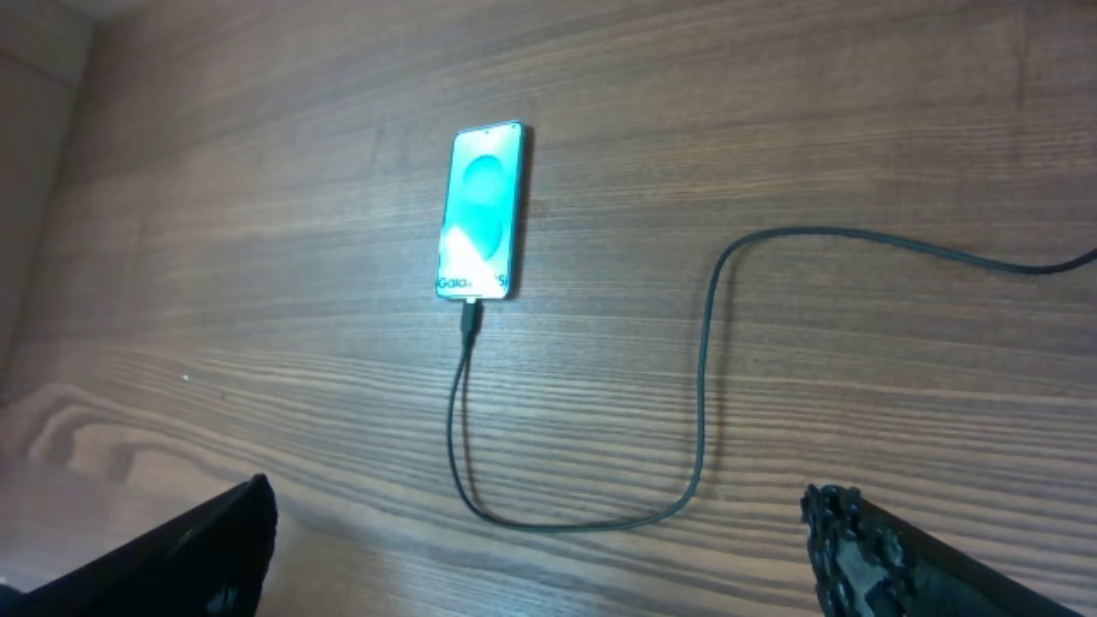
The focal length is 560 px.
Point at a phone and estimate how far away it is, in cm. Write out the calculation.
Location: (485, 163)
Opposite edges: (472, 297), (490, 125)
Apparent size = sqrt((490 - 472)**2 + (297 - 125)**2) = 173 px
Physical size ~ 14.5 cm
Distance = focal length * physical size / apparent size = 560 * 14.5 / 173 = 46.9 cm
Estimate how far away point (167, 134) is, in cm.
69.8
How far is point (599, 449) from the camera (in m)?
0.37
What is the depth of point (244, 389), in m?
0.54
